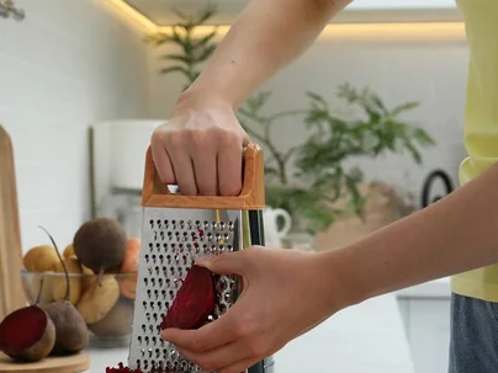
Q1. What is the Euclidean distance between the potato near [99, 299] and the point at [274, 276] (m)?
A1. roughly 0.64 m

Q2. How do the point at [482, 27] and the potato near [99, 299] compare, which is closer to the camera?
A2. the point at [482, 27]

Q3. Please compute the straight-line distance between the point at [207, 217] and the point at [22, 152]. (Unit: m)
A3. roughly 1.07 m

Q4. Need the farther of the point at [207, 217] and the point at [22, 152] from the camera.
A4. the point at [22, 152]

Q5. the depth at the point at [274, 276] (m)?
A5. roughly 1.41 m

